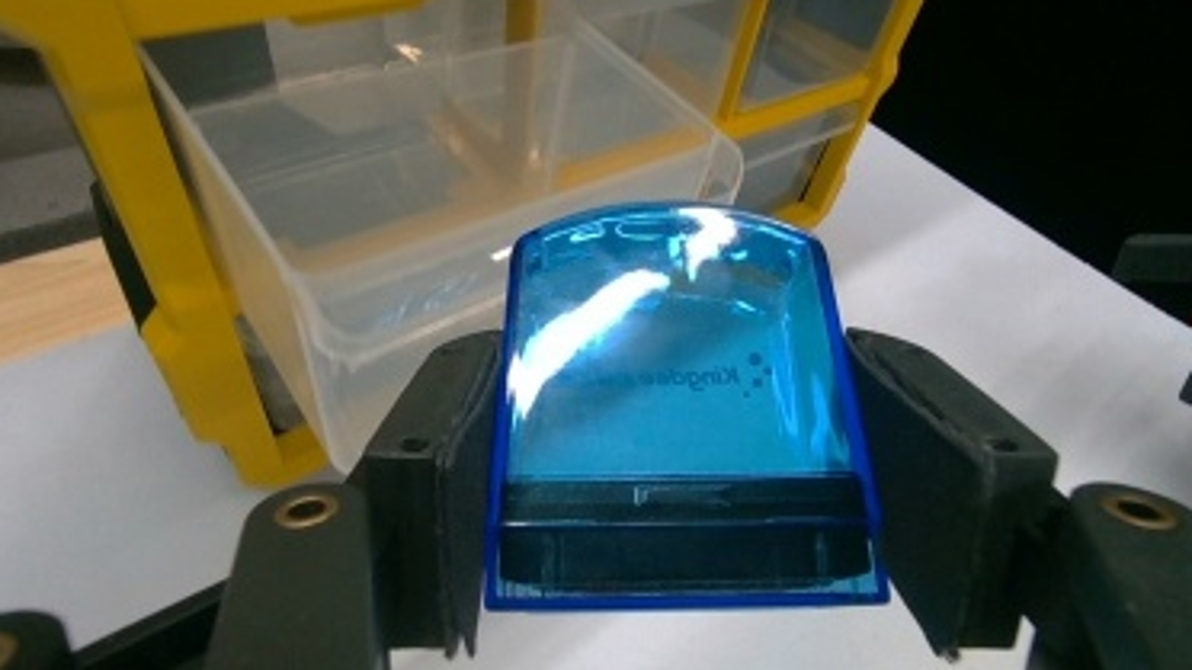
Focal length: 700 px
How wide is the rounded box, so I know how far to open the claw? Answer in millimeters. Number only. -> 45
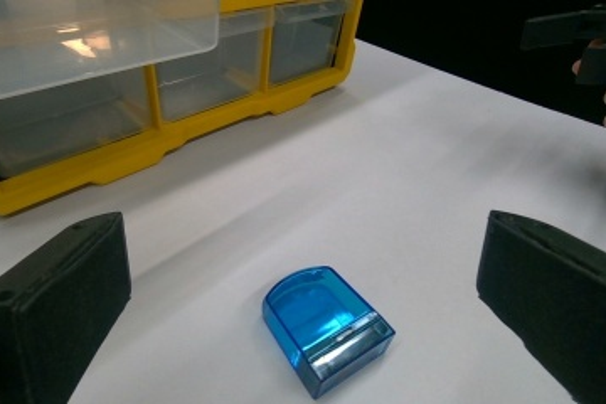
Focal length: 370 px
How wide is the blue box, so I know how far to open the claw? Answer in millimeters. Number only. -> 51
